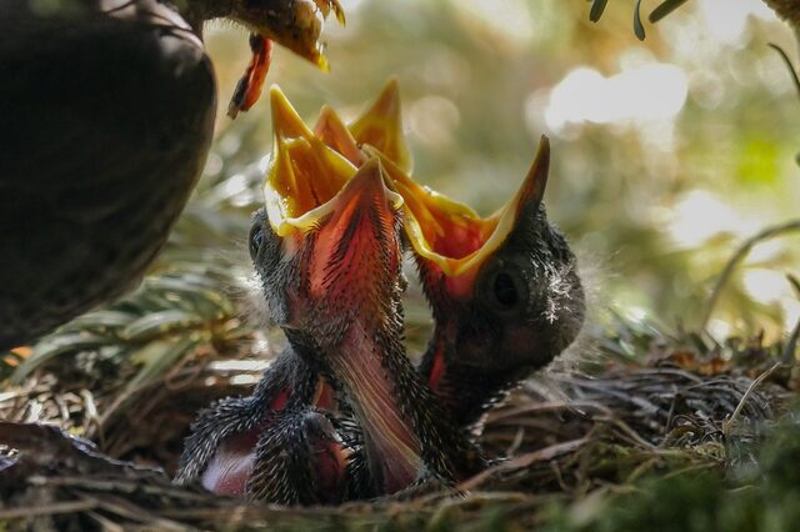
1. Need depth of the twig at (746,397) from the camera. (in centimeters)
27.6 centimeters
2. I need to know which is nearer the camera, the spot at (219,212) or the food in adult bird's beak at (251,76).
the food in adult bird's beak at (251,76)
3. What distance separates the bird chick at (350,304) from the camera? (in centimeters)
30.0 centimeters
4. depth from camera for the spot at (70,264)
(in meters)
0.272 meters
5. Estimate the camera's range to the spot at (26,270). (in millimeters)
269 millimeters
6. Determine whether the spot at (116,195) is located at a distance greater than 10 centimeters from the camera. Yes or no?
yes
